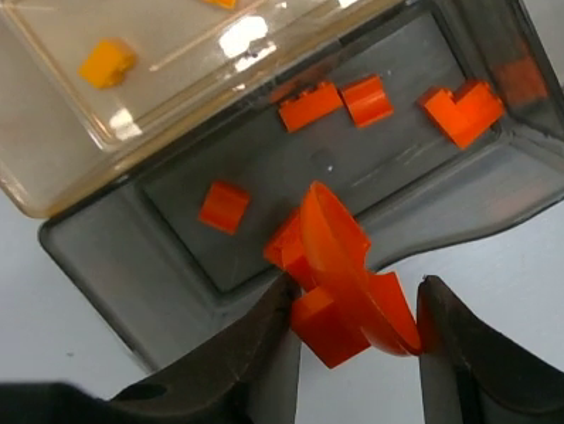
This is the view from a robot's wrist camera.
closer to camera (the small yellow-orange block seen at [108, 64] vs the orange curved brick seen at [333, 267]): the orange curved brick
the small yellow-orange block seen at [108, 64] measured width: 1.4 cm
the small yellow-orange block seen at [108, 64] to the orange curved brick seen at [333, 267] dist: 12.9 cm
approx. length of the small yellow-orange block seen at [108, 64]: 2.0 cm
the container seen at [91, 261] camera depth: 17.9 cm
